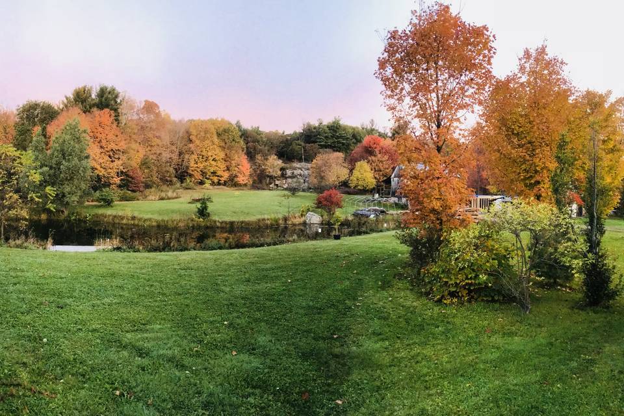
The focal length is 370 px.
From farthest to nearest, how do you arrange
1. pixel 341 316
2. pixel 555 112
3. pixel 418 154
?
pixel 555 112
pixel 418 154
pixel 341 316

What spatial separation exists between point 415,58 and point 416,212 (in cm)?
399

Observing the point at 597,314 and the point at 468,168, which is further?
the point at 468,168

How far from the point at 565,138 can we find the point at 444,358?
6.31m

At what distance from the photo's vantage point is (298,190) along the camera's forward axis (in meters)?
48.1

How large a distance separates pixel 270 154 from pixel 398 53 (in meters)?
49.5

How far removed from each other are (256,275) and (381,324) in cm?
416

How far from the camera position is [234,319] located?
7.40 metres

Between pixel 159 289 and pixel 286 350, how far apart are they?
4.01m

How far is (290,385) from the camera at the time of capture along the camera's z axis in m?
5.50

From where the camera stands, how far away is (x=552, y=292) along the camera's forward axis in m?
8.44

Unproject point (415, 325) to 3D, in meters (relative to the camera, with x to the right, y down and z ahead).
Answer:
(2.04, 2.31, 7.21)

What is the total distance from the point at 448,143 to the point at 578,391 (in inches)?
250

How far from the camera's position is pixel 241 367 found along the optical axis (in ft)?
18.9

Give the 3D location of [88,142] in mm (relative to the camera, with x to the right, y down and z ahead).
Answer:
(-19170, -5609, 31484)

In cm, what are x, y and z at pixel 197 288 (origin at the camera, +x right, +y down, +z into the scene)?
(-282, 199, 902)

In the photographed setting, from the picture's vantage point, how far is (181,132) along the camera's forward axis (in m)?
47.9

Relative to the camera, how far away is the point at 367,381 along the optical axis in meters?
5.62

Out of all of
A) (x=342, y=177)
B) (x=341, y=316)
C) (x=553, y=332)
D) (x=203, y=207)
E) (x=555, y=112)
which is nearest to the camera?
(x=553, y=332)

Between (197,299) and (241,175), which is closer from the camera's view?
(197,299)

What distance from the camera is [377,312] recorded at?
797 centimetres

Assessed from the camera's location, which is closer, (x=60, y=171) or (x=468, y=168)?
(x=468, y=168)

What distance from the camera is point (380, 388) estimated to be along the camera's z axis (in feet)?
17.8
